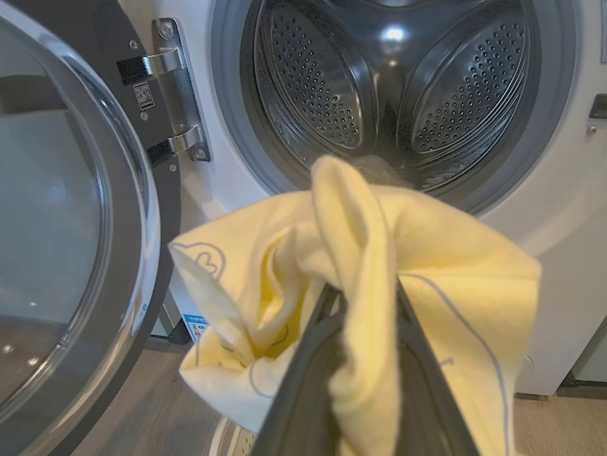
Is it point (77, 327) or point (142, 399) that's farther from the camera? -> Between point (77, 327) and point (142, 399), the one lying at greater depth is point (142, 399).
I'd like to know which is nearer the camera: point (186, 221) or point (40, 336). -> In the depth comparison of point (186, 221) and point (40, 336), the closer one is point (40, 336).
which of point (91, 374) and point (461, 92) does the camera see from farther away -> Between point (91, 374) and point (461, 92), the object deeper in the scene is point (461, 92).
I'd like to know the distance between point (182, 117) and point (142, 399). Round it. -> The distance separating point (182, 117) and point (142, 399) is roughly 20in.
